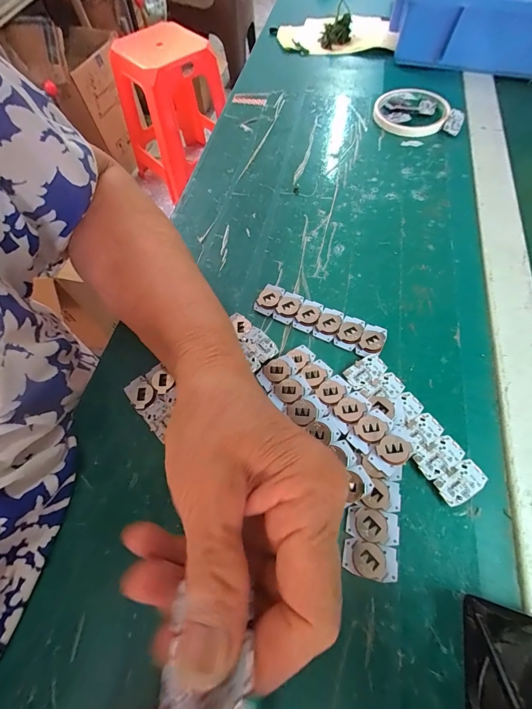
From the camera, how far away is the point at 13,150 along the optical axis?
0.616 ft

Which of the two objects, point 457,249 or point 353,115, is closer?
point 457,249

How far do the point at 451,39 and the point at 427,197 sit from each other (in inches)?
10.16

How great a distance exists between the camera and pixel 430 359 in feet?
0.813

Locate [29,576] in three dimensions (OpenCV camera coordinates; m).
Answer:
(-0.139, 0.130, 0.190)

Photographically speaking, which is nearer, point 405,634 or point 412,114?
point 405,634

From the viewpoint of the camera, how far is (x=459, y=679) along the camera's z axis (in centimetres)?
16.5

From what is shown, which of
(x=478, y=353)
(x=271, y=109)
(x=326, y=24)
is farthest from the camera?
(x=326, y=24)

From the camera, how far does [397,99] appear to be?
403mm

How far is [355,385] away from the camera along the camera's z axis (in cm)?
23.6

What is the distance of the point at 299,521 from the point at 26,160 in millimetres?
247

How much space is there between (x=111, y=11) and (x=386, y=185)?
2.029 meters

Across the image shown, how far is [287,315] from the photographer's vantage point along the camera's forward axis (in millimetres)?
267

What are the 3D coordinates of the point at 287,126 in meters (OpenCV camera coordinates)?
(0.026, -0.284, 0.404)

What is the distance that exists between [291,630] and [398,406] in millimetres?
153

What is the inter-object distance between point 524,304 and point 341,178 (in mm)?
217

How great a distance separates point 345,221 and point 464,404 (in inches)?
7.86

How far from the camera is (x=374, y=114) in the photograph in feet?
1.311

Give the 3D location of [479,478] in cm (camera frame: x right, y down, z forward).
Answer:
(13.2, 7.7, 20.1)

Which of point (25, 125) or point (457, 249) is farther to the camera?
point (457, 249)

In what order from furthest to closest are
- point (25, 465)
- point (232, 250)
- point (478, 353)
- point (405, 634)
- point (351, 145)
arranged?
point (351, 145)
point (232, 250)
point (478, 353)
point (25, 465)
point (405, 634)

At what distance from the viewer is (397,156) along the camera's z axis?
14.36 inches

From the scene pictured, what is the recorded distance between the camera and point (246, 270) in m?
0.297
